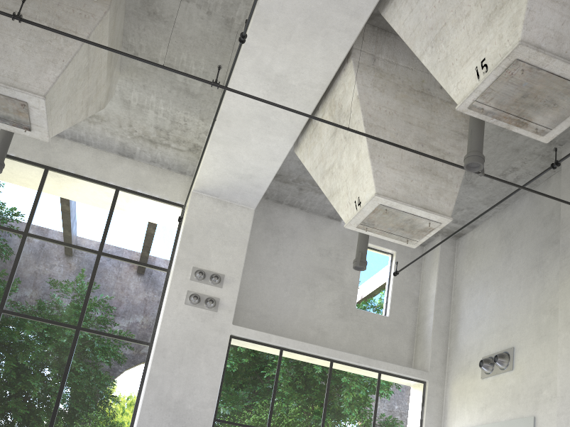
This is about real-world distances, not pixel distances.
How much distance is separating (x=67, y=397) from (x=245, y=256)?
15433 mm

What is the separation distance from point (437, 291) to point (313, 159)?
5450 millimetres

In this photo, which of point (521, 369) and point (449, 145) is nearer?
point (449, 145)

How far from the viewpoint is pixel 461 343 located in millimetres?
13447

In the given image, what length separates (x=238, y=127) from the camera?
11.3 meters

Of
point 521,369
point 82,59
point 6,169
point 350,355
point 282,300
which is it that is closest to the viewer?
point 82,59

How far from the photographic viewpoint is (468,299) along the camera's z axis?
1374 cm

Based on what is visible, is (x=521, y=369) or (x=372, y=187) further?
(x=521, y=369)

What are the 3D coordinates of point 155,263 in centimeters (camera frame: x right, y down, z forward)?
(-698, 272, 3390)

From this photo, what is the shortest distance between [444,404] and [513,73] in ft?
29.4

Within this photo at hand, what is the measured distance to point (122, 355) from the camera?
29651 millimetres

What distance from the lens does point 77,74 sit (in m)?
8.71

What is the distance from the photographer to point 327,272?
14.7 meters

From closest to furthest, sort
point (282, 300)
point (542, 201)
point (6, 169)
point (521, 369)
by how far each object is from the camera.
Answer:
1. point (521, 369)
2. point (542, 201)
3. point (282, 300)
4. point (6, 169)

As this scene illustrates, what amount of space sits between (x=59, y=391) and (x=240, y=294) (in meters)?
4.25

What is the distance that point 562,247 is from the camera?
34.3ft

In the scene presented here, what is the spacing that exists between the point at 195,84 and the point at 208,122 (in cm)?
110

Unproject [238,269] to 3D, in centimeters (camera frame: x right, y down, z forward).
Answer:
(-99, 118, 1318)

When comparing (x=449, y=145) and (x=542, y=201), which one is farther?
(x=542, y=201)

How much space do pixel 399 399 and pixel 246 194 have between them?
2992cm

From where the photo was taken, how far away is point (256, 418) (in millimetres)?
27404

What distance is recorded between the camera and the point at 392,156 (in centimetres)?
894

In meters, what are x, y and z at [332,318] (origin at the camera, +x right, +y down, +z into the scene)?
(1.10, 2.42, 14.22)
